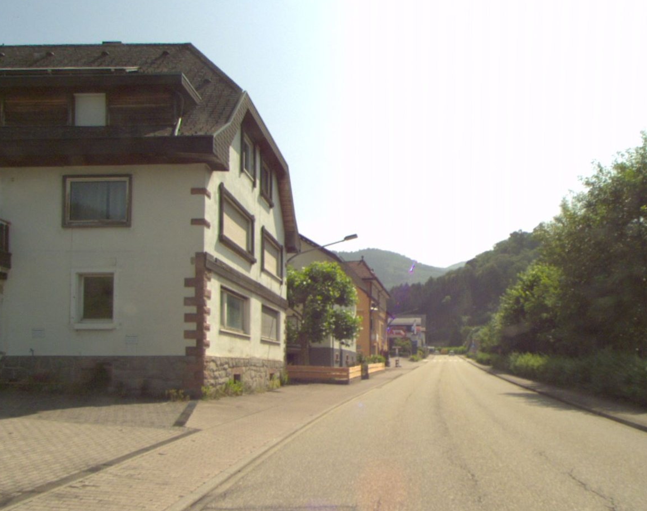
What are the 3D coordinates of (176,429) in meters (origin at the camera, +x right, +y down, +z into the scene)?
(-2.83, 3.40, 9.80)

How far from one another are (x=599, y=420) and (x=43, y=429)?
12377 millimetres

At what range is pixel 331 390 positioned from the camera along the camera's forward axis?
21635 millimetres

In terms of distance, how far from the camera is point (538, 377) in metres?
26.1

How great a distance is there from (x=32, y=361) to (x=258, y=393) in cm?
695

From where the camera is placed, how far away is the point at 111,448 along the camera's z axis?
8.10 metres

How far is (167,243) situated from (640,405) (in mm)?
13696

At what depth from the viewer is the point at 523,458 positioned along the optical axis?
24.8 feet

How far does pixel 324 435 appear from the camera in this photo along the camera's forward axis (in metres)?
10.1

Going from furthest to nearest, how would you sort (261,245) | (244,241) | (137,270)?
(261,245)
(244,241)
(137,270)

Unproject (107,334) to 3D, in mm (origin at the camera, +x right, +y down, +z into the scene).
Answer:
(-5747, 2215, 14319)

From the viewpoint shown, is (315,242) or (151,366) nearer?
(151,366)

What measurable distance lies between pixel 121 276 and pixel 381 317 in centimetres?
4213

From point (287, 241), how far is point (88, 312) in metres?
8.98

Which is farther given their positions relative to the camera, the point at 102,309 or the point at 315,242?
the point at 315,242

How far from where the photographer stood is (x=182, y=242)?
47.7 feet

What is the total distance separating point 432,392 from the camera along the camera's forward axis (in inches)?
861

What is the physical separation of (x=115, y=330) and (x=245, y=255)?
480cm

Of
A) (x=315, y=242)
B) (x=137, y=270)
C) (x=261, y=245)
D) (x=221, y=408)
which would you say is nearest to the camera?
(x=221, y=408)

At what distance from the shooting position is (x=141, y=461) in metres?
7.33

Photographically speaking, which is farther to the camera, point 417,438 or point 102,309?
point 102,309

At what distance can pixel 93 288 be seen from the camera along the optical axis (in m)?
17.6

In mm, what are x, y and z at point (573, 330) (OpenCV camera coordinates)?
(13876, 4028, 26510)
